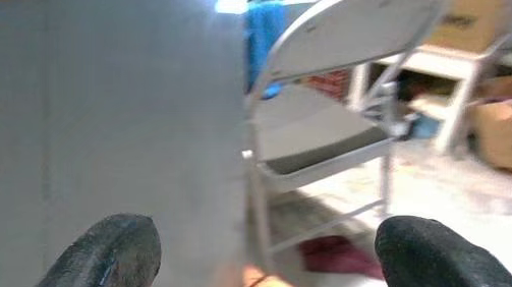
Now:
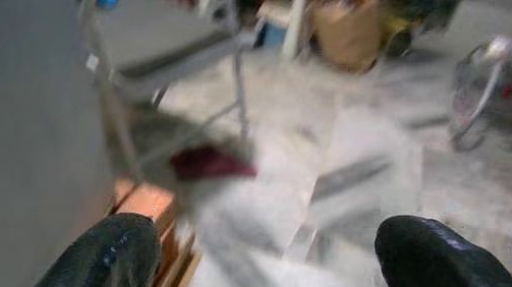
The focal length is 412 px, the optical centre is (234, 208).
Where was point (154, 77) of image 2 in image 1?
[301, 174]
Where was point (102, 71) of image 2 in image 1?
[253, 161]
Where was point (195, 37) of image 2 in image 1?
[348, 135]
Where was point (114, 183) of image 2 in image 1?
[245, 272]
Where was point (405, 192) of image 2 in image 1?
out of view
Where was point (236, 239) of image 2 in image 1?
out of view
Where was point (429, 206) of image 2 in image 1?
out of view
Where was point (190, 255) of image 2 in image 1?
out of view
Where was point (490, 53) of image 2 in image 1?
out of view
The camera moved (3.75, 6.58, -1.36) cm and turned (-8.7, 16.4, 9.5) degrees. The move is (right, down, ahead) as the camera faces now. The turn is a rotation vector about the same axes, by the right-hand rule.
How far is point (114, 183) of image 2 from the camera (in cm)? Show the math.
In image 1: (245, 272)
Lens distortion: small
Without the rotation = (245, 272) rotated by (8.7, -16.4, -9.5) degrees = (131, 217)
Shift in y = 217 − 183 = 34 px
Pixels from centre = 217 − 208 = 9 px
Depth = (focal length × move down − pixels from centre × move ahead) / shift = (412 × 6.58 − 9 × (-1.36)) / 34 = (2710.96 − (-12.24)) / 34 = 2723.2 / 34 = 80.1 cm
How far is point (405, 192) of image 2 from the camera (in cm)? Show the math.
In image 1: out of view, so can't triangulate
Depth ≈ 118.0 cm
